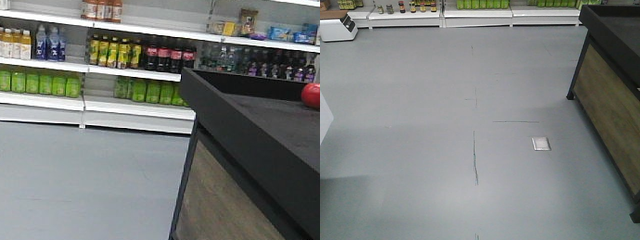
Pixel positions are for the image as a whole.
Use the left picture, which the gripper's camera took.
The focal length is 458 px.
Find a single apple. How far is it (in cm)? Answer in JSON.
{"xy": [316, 95], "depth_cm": 161.3}
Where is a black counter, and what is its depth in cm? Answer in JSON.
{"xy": [294, 149], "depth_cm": 93.7}
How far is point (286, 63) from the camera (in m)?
3.48
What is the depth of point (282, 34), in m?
3.49
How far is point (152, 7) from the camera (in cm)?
343.0
